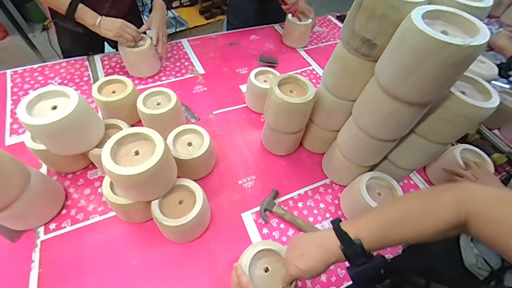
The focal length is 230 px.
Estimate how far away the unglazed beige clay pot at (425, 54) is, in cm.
42.2
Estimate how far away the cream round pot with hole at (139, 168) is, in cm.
53.2
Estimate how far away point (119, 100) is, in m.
0.732
